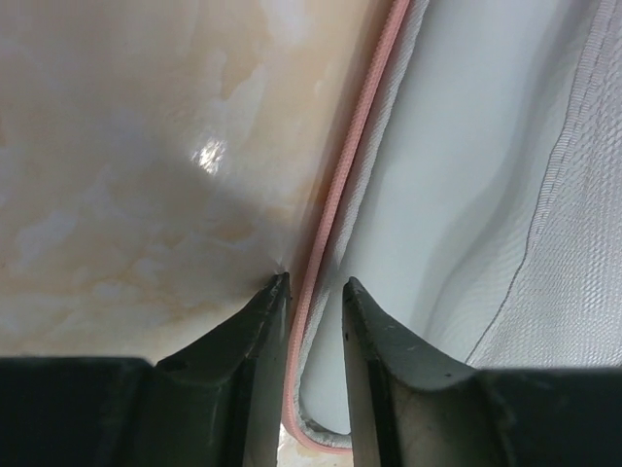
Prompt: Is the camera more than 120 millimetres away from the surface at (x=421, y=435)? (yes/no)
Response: no

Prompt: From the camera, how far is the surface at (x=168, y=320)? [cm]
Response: 12.9 centimetres.

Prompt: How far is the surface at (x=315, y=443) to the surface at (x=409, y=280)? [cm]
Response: Just about 8.5 centimetres.

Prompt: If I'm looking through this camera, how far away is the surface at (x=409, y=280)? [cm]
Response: Somewhere near 16.3 centimetres.

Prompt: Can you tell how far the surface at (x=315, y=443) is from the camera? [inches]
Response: Roughly 7.2 inches from the viewpoint.

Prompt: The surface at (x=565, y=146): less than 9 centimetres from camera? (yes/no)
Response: no

